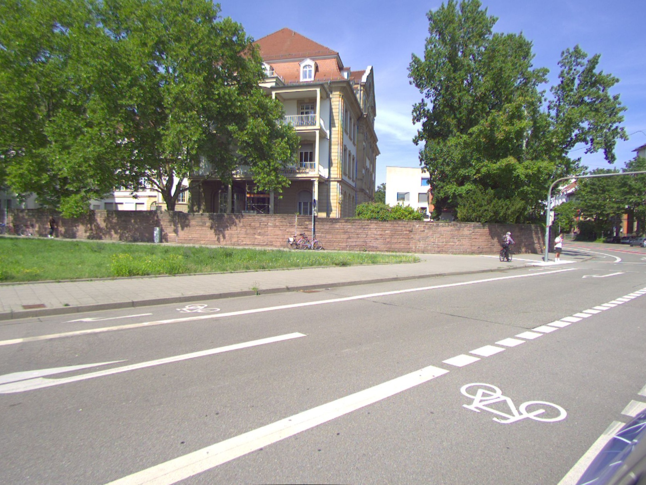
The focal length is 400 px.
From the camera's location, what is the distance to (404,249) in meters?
28.3

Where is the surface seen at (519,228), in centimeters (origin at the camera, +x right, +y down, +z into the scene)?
(1540, -109, 3232)

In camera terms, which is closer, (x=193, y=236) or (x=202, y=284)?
(x=202, y=284)

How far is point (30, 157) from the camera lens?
1201 inches

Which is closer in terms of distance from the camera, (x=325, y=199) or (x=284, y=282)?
(x=284, y=282)

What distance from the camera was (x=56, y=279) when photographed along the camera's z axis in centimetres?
956

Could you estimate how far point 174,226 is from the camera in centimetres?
2949

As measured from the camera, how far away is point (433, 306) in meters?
8.74

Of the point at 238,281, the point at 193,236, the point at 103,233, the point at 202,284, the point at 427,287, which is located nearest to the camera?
the point at 202,284

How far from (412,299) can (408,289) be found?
1.81 metres

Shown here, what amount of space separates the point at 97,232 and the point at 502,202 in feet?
102

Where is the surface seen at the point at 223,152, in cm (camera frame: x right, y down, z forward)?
(-708, -611, 2808)

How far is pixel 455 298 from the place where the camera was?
1002cm

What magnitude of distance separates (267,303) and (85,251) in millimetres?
12646

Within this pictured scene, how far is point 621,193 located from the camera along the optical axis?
74800mm

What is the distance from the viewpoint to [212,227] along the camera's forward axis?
28.8m

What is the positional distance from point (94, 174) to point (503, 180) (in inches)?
1138

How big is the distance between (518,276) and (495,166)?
1524 cm

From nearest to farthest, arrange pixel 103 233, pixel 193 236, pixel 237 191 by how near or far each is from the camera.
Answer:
pixel 193 236 → pixel 103 233 → pixel 237 191

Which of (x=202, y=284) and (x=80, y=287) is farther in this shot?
(x=202, y=284)

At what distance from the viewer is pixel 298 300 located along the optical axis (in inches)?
362

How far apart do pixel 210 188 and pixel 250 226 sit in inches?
660

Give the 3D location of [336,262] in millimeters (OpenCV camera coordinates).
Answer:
(515, 796, 16257)
